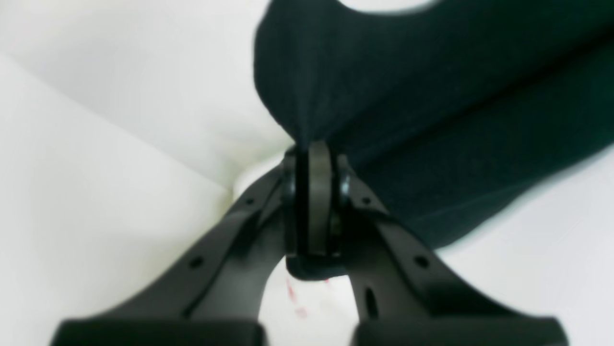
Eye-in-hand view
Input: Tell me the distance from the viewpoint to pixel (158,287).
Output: 5.6 centimetres from the camera.
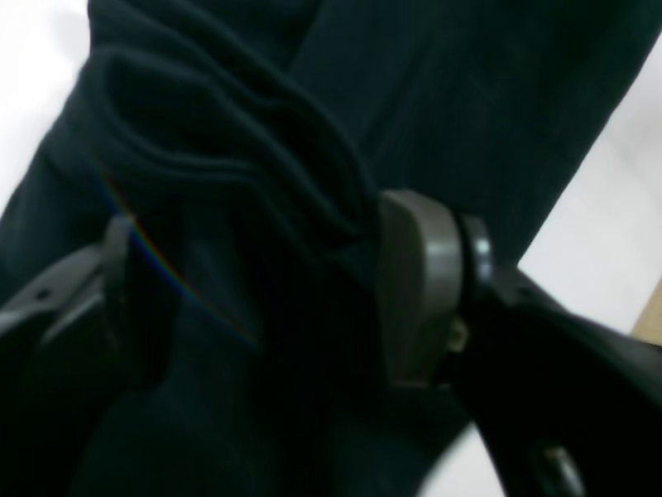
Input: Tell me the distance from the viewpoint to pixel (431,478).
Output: 17.7 centimetres from the camera.
